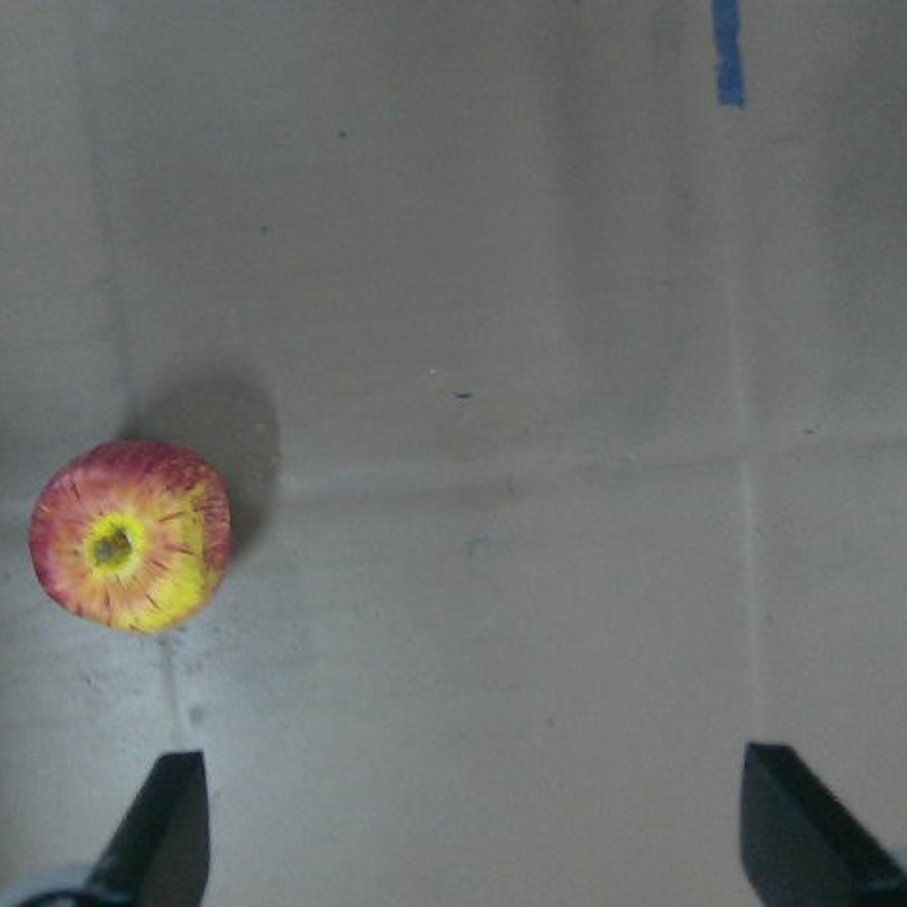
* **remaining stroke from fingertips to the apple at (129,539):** 0.15 m.
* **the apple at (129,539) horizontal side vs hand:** Left.
